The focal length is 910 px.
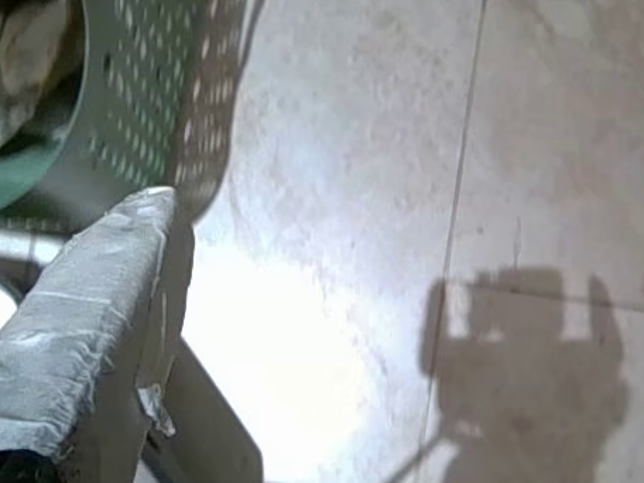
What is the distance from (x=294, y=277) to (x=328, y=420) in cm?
12.6

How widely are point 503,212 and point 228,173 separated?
24.5cm

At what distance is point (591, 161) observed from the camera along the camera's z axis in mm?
800

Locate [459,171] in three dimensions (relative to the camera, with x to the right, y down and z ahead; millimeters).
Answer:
(125, -63, 804)

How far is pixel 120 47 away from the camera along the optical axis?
0.574 meters

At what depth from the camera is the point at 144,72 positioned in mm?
639

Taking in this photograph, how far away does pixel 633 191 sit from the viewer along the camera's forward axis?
79.5 centimetres

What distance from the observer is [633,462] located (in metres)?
0.765

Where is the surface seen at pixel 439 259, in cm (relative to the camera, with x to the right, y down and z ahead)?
(10.6, 1.5, 79.6)

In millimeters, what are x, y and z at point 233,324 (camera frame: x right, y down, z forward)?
(-72, 71, 795)

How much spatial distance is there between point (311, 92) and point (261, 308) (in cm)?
19.6

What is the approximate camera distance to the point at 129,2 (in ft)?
1.873

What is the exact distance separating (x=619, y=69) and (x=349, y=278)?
0.314 meters

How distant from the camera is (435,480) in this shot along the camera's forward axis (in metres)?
0.769

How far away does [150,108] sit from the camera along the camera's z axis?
68.0cm

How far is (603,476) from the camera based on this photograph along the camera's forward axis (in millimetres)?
764

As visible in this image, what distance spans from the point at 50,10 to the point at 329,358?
1.169ft

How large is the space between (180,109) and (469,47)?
0.860 feet
